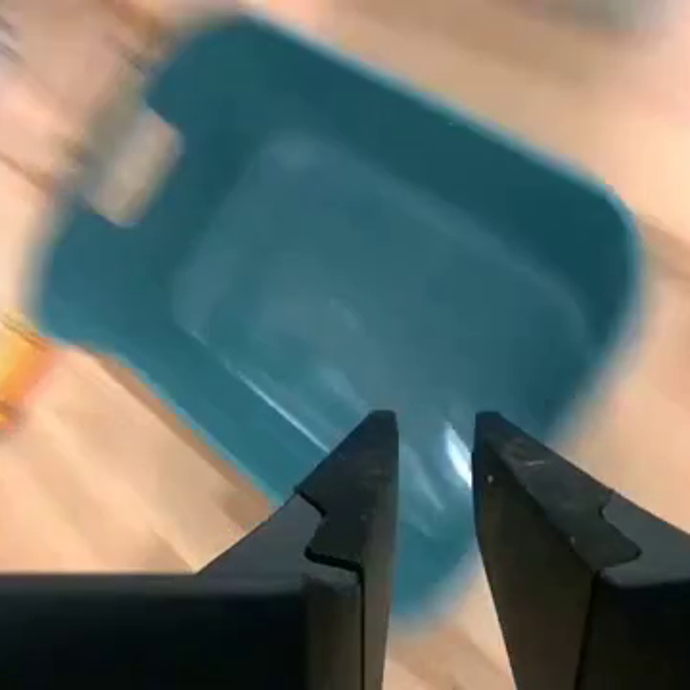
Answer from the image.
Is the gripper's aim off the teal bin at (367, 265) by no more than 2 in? Yes.
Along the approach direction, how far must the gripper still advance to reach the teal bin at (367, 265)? Around 16.9 cm forward.
